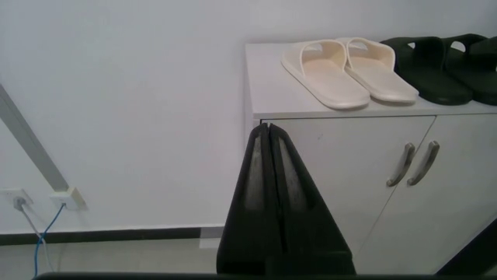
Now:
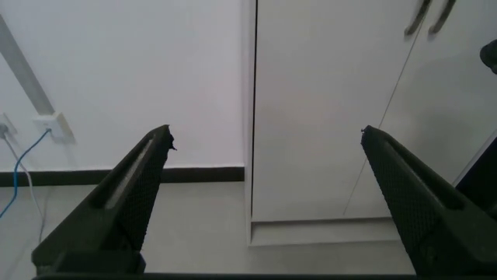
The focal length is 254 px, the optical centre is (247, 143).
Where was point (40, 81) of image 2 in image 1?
[56, 165]
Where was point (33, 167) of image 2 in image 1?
[48, 229]
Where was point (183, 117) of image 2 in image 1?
[189, 189]
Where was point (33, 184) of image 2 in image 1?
[47, 242]
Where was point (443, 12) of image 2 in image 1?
[420, 172]
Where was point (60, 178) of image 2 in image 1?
[73, 237]
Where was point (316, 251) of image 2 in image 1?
out of view
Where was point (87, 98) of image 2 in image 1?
[99, 177]
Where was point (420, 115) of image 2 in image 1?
[402, 227]
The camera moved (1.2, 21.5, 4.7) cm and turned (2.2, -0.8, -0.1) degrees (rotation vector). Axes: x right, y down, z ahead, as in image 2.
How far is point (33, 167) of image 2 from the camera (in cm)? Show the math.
In image 1: (48, 229)
Lens distortion: small
Corrected for the turn = (48, 229) rotated by (-2.2, 0.8, 0.1) degrees = (51, 239)
Shift in y = 239 − 167 = 72 px
Pixels from centre = 239 − 143 = 96 px
Depth = (focal length × move down − pixels from centre × move ahead) / shift = (254 × 21.5 − 96 × 4.7) / 72 = (5461 − 451.2) / 72 = 5009.8 / 72 = 69.6 cm
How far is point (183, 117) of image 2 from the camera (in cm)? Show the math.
In image 1: (189, 189)
Lens distortion: small
Corrected for the turn = (189, 189) rotated by (-2.2, 0.8, 0.1) degrees = (192, 199)
Shift in y = 199 − 117 = 82 px
Pixels from centre = 199 − 143 = 56 px
Depth = (focal length × move down − pixels from centre × move ahead) / shift = (254 × 21.5 − 56 × 4.7) / 82 = (5461 − 263.2) / 82 = 5197.8 / 82 = 63.4 cm
